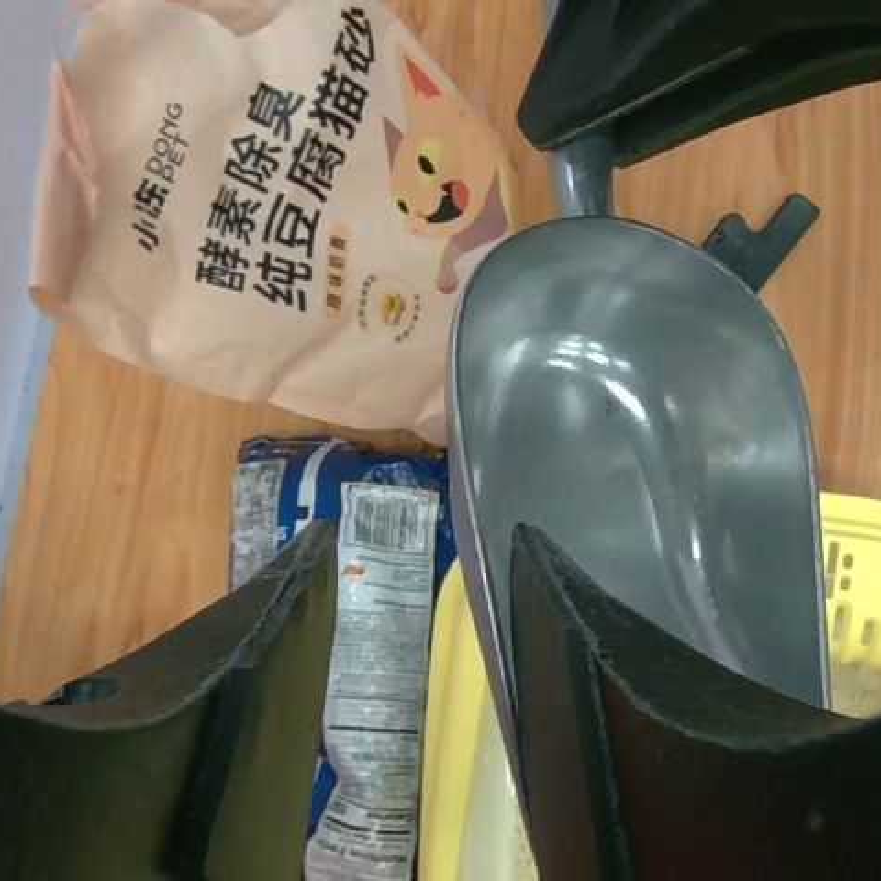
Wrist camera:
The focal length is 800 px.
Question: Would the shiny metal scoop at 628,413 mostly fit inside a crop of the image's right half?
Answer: Yes.

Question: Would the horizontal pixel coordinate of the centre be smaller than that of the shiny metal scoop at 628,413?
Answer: Yes.

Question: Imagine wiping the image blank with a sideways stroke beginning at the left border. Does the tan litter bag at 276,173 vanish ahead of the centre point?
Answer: Yes.

